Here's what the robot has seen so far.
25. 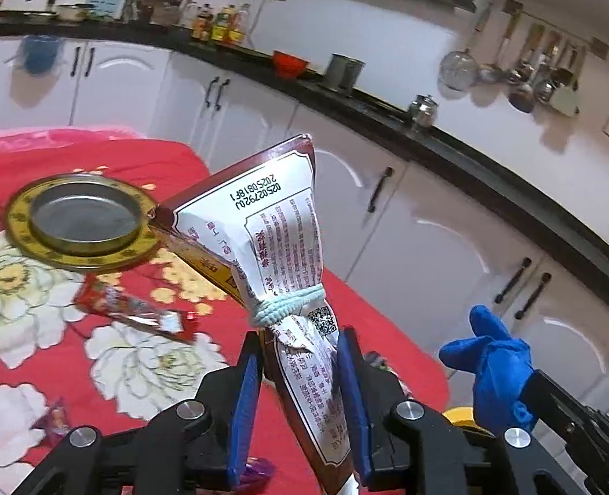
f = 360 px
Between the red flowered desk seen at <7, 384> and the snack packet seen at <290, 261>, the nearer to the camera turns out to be the snack packet.
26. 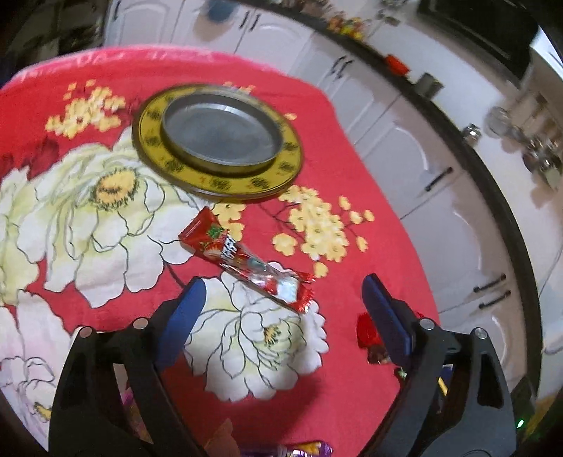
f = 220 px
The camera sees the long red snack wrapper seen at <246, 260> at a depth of 14.5 cm.
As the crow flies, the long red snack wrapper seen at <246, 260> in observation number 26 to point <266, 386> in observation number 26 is 9.4 cm.
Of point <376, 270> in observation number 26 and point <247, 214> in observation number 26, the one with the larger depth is point <376, 270> in observation number 26.
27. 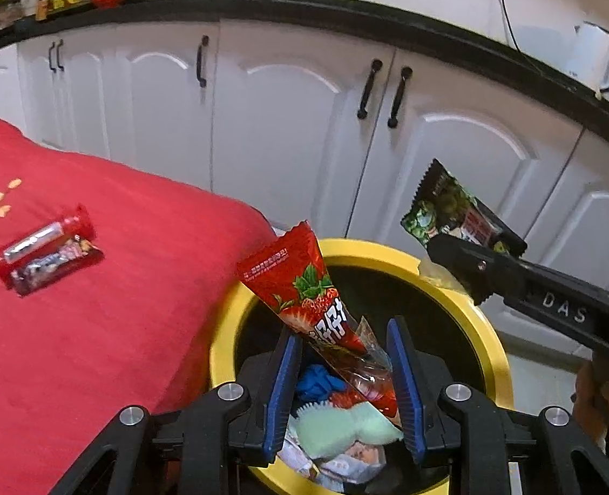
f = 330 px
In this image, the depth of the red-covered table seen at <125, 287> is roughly 21.0 cm.
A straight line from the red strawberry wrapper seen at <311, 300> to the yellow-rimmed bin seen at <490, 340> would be 26.7 cm long.
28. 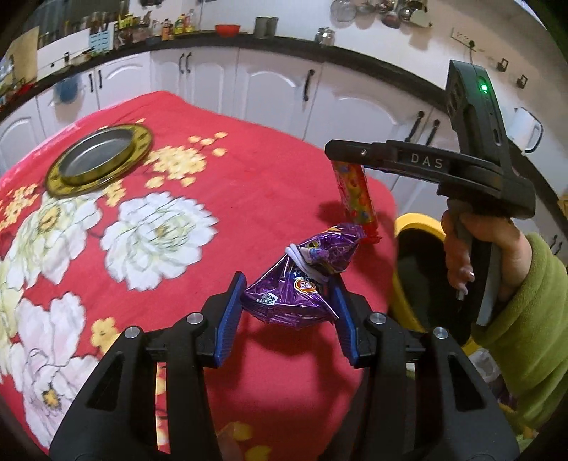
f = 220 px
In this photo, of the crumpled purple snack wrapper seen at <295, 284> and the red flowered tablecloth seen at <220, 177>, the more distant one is the red flowered tablecloth.
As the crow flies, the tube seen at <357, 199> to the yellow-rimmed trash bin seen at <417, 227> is 24.6 cm.
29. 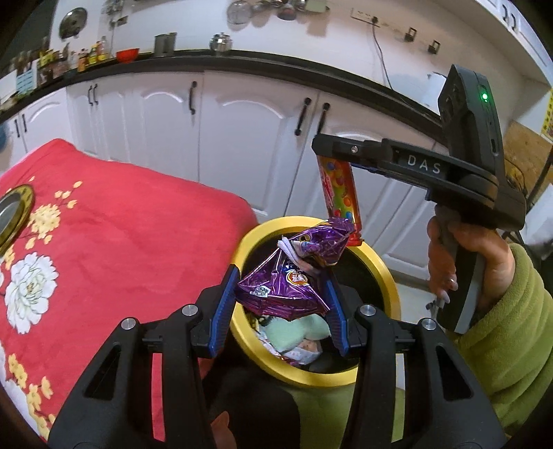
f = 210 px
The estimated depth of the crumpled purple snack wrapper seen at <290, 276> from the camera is 10.4 cm.
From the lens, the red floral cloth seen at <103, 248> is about 18.3 cm away.
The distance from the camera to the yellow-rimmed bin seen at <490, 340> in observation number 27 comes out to 28.7 cm.
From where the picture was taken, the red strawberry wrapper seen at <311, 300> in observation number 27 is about 10.7 cm away.
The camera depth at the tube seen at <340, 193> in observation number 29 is 17.5 cm.
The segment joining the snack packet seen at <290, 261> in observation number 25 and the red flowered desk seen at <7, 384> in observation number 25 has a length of 22.8 cm.
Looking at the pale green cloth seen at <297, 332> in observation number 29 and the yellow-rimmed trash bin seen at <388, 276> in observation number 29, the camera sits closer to the yellow-rimmed trash bin.
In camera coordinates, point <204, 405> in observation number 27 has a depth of 7.4 cm.
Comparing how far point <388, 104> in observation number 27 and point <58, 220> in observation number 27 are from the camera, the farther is point <388, 104> in observation number 27.
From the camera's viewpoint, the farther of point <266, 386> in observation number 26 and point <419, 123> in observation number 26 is point <419, 123> in observation number 26.
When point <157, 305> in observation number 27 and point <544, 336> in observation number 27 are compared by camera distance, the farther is point <544, 336> in observation number 27.
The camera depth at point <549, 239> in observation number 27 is 59.2 cm.
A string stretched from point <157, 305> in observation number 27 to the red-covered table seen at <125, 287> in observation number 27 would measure 3.1 cm.
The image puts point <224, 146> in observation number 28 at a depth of 28.4 cm.
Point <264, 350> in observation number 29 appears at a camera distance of 19.5 cm.
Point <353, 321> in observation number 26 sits 18.3 cm from the camera.
